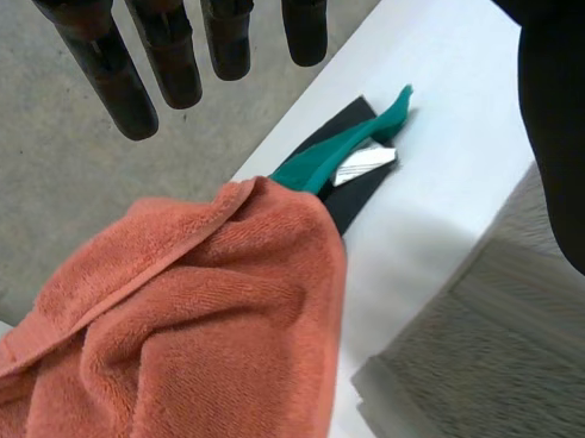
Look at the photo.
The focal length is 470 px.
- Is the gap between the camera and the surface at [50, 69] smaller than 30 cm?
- No.
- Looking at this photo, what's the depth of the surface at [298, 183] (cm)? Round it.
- Around 36 cm.
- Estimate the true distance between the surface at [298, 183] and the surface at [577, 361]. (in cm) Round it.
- Around 23 cm.
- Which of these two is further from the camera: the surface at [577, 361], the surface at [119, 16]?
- The surface at [119, 16].
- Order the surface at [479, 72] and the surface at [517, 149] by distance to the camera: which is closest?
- The surface at [517, 149].
